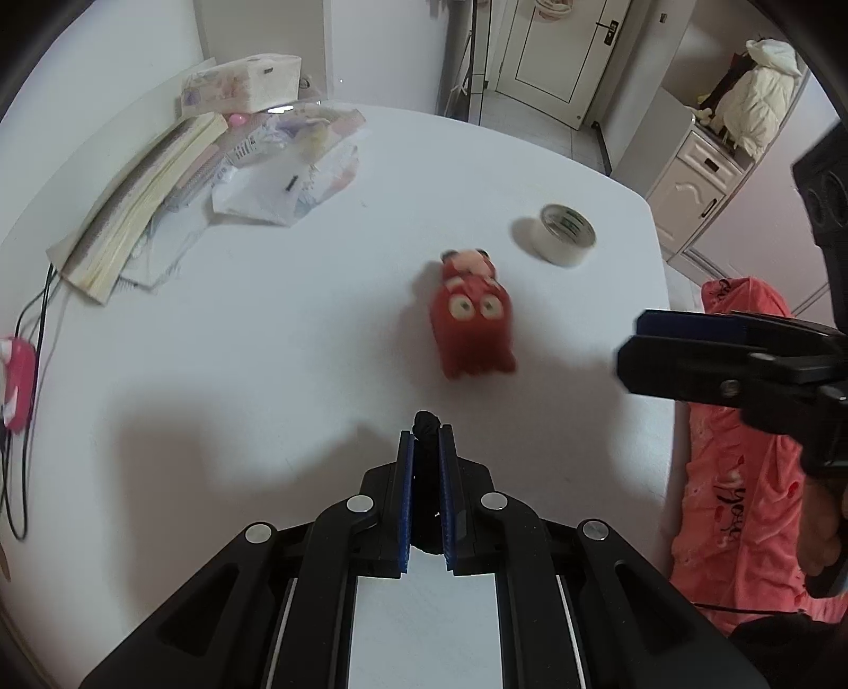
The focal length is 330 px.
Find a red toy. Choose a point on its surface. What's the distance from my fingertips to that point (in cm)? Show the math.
Where the fingertips would meet: at (421, 448), depth ≈ 13.1 cm
Red toy: at (469, 309), depth ≈ 14.5 cm
Ahead = object depth - fingertip depth = 14.5 - 13.1 = 1.4 cm
Right of the fingertips ≈ 2.2 cm
Down from the fingertips ≈ -5.9 cm
Straight-line distance = sqrt(ahead^2 + right^2 + down^2) = sqrt(1.4^2 + 2.2^2 + (-5.9)^2) = 6.5 cm
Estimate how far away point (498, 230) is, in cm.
21.4
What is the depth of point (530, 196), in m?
0.23
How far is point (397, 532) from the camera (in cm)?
7.1
